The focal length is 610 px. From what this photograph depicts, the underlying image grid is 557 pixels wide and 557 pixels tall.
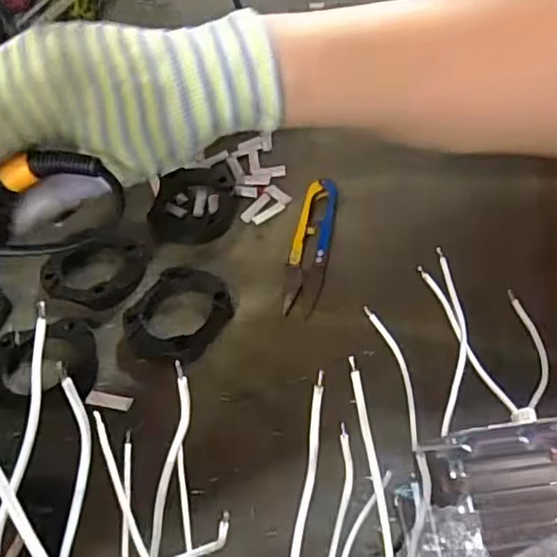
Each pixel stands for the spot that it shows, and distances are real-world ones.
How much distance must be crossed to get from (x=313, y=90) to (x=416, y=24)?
0.195ft

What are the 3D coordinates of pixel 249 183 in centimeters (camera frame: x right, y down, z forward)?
(-1.9, -6.4, 40.8)

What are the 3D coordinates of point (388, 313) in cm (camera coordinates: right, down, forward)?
(5.8, 1.8, 32.3)

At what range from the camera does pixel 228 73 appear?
272 millimetres

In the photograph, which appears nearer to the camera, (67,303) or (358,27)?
(358,27)

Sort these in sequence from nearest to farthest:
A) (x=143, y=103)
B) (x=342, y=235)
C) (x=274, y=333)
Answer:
(x=143, y=103), (x=274, y=333), (x=342, y=235)

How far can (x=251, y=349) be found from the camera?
32.4 cm

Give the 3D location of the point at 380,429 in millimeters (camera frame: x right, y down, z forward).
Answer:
(48, 69, 283)

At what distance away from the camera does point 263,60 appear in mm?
276

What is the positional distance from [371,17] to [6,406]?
26.1 centimetres

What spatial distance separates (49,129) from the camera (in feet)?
0.821

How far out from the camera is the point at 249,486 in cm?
27.7

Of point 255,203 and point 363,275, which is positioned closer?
point 363,275

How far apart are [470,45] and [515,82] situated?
29 millimetres

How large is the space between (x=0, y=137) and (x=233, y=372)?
0.499 ft

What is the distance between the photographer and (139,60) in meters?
0.259

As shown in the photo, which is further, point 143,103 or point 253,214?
point 253,214

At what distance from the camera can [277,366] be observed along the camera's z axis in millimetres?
315

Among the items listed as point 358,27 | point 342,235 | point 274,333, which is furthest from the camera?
point 342,235

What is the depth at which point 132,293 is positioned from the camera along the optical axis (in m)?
0.360

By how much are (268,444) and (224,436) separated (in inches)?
0.85

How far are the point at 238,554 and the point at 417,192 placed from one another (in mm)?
241

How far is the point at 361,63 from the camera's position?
287mm
